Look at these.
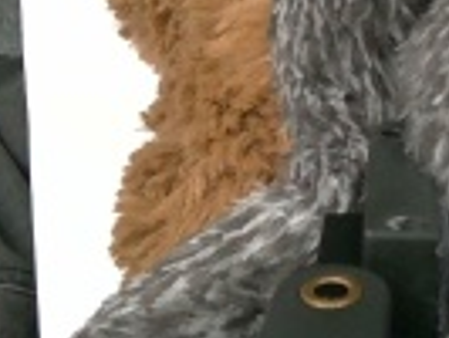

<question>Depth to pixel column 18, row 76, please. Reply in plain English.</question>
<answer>Its depth is about 47 cm.</answer>
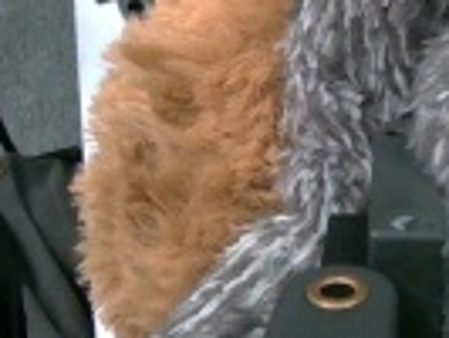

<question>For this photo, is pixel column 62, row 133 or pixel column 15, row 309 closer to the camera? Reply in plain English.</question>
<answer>Pixel column 15, row 309, it seems.</answer>
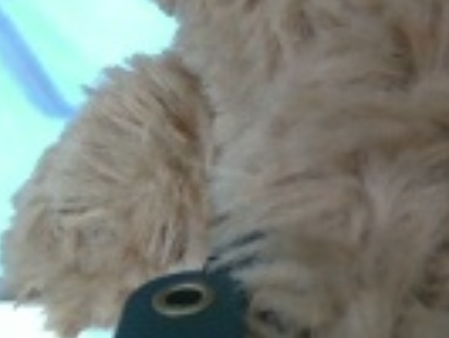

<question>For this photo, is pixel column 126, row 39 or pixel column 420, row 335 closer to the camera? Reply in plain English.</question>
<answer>Pixel column 420, row 335, it seems.</answer>
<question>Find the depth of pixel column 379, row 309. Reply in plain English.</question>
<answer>7 cm.</answer>
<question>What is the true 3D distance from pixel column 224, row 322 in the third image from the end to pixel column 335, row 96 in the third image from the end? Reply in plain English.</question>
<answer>roughly 3 cm</answer>
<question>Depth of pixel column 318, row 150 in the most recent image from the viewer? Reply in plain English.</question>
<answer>Estimated at 8 cm.</answer>
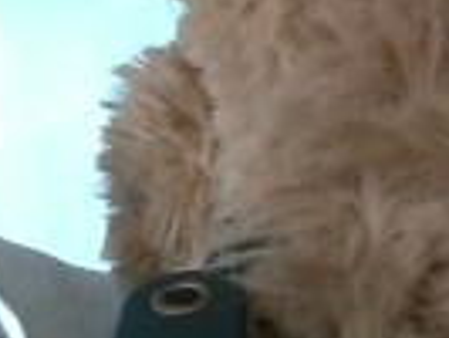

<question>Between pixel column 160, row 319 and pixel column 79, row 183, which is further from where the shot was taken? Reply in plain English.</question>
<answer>The more distant is pixel column 79, row 183.</answer>
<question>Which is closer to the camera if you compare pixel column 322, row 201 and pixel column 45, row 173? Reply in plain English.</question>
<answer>Going with pixel column 322, row 201.</answer>
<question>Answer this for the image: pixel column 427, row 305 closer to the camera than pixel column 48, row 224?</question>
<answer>yes</answer>
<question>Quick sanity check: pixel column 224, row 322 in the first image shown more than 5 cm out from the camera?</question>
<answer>yes</answer>
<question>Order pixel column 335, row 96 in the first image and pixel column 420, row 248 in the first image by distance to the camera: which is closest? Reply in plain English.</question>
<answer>Going with pixel column 420, row 248 in the first image.</answer>
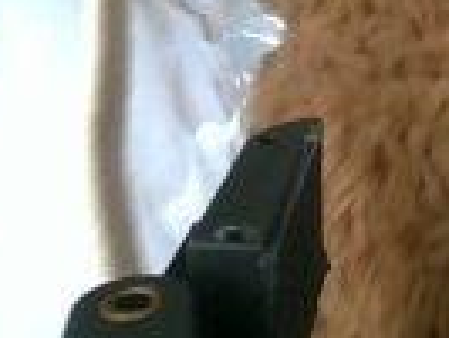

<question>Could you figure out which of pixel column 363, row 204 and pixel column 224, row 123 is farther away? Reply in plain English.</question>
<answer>Pixel column 224, row 123 is deeper.</answer>
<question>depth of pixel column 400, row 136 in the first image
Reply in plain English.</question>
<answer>That's 9 cm.</answer>
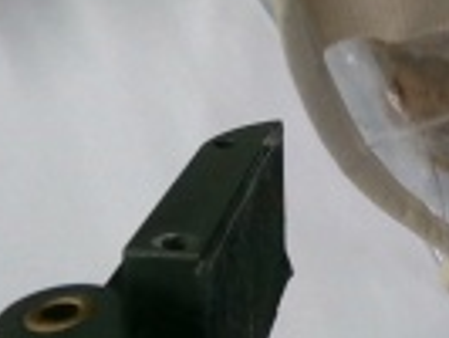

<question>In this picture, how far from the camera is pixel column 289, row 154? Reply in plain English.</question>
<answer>Close to 35 cm.</answer>
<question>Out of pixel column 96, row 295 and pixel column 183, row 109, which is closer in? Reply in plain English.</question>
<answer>That's pixel column 96, row 295.</answer>
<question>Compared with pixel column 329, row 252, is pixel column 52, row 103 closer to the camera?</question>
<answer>no</answer>
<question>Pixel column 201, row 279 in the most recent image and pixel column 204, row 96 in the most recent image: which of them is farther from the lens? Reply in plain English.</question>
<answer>The farther one is pixel column 204, row 96 in the most recent image.</answer>
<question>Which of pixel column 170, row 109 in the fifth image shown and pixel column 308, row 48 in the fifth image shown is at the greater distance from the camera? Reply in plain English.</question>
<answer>Pixel column 170, row 109 in the fifth image shown sits farther back.</answer>
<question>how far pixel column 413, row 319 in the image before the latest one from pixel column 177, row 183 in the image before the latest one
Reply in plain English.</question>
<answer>They're about 22 cm apart.</answer>
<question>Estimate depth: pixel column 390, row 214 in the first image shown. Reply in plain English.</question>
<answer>Its depth is about 8 cm.</answer>
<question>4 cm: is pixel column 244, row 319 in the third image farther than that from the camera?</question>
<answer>yes</answer>
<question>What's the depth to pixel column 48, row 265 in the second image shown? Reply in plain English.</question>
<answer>51 cm, roughly.</answer>
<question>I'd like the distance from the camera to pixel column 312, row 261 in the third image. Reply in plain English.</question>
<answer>7 cm or so.</answer>
